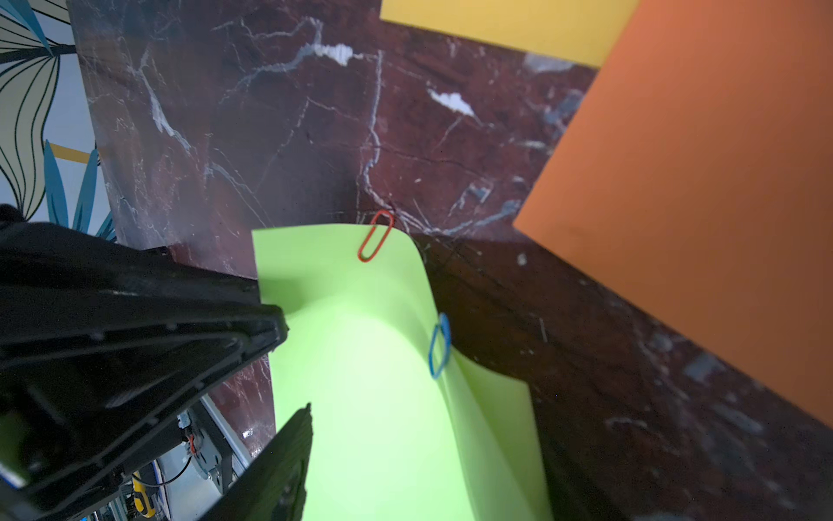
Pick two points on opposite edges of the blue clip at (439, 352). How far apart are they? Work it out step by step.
Real span ≈ 2.2 cm
Edge pixels: (434, 379), (447, 316)
Span in pixels = √((447 - 434)² + (379 - 316)²) = 64 px
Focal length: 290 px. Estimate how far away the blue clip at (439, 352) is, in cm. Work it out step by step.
Distance from the camera = focal length × real span / span in pixels = 290 × 2.2 / 64 = 10.0 cm
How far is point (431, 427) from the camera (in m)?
0.111
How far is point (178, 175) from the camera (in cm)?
22.2
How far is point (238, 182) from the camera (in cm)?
17.1
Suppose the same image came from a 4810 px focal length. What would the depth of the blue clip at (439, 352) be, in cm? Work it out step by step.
Distance from the camera = focal length × real span / span in pixels = 4810 × 2.2 / 64 = 165.3 cm
